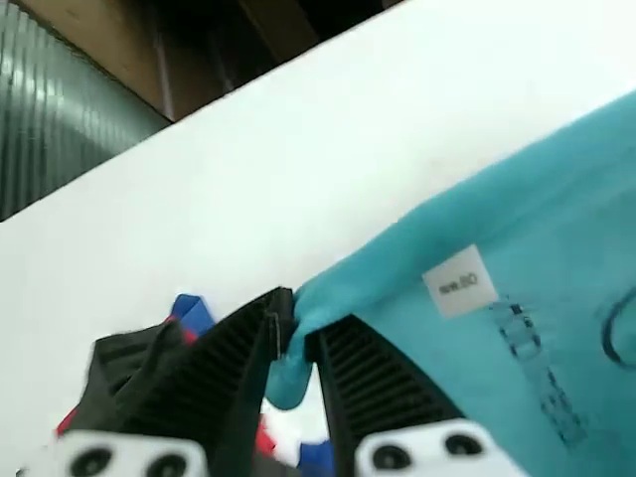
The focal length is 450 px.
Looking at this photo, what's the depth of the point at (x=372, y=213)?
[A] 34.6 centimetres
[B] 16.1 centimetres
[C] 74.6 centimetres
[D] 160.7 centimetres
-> [A] 34.6 centimetres
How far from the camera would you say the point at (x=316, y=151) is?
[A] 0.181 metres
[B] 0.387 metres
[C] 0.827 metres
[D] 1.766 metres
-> [B] 0.387 metres
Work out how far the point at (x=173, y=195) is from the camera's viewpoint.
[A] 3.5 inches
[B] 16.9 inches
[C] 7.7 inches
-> [B] 16.9 inches
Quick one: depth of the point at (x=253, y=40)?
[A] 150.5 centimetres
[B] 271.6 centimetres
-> [A] 150.5 centimetres
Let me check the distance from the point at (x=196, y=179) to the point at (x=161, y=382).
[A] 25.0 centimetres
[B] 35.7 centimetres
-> [B] 35.7 centimetres
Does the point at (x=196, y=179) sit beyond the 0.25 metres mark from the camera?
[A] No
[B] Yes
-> [B] Yes
